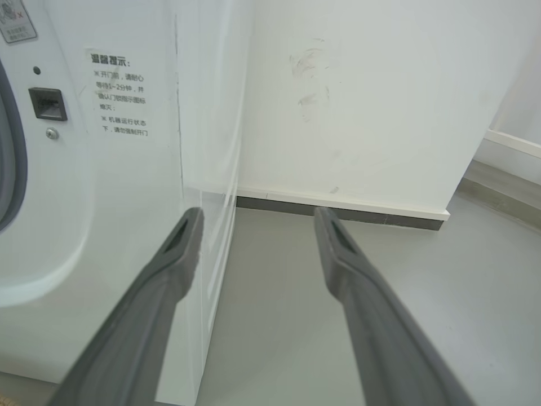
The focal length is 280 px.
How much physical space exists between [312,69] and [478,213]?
0.847 metres

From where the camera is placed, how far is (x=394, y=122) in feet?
2.473

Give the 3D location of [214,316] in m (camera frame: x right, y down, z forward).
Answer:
(-0.117, 0.238, 0.576)

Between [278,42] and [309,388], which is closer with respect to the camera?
[309,388]

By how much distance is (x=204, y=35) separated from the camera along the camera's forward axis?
0.202 m

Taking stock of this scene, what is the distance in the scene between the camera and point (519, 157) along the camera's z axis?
1200 mm

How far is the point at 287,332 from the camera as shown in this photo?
583 mm

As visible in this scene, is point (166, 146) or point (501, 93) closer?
point (166, 146)

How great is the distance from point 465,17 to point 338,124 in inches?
13.95

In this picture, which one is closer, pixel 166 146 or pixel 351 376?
pixel 166 146

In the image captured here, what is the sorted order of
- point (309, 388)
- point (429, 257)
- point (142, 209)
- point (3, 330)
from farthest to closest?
point (429, 257) > point (309, 388) > point (3, 330) > point (142, 209)

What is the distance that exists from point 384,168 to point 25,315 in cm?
84.4

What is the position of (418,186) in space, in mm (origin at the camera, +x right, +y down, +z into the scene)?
(443, -49, 855)

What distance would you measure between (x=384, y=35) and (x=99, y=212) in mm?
713

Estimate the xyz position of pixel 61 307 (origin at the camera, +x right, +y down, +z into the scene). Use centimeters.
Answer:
(-22.9, 11.4, 28.5)

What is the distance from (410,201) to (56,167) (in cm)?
90.5

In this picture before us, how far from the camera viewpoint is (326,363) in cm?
54.0

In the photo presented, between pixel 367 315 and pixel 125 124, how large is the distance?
0.173 m

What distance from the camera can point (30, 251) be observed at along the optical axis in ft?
0.883

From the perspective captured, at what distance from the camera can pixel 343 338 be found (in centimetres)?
58.8

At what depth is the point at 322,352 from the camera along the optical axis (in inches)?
21.96

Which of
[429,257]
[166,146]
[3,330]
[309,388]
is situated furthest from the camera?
[429,257]

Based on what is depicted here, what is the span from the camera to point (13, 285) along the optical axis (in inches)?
11.59
